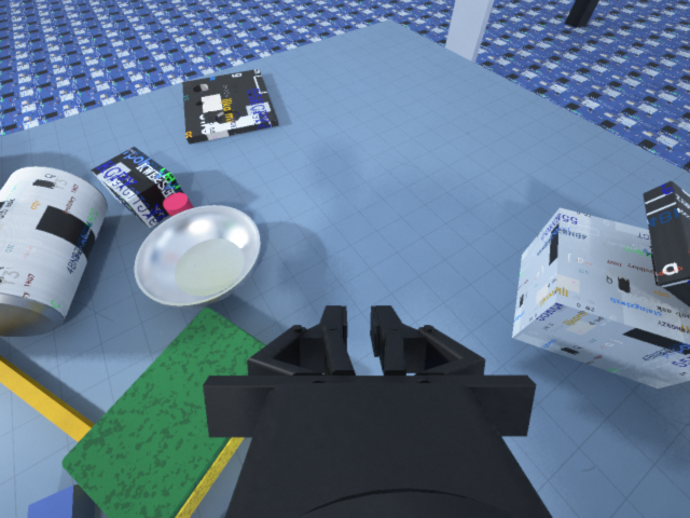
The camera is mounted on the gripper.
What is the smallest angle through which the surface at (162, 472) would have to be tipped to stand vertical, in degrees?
90
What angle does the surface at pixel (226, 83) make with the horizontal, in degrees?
0
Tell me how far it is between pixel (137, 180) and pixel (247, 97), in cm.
19.9
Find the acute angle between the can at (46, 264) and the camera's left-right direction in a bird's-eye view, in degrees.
82
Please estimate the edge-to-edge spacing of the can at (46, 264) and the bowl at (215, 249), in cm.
4.4
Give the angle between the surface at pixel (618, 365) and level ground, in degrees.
90
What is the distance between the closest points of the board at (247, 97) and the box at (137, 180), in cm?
5.8
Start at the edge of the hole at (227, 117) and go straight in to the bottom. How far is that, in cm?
0.3
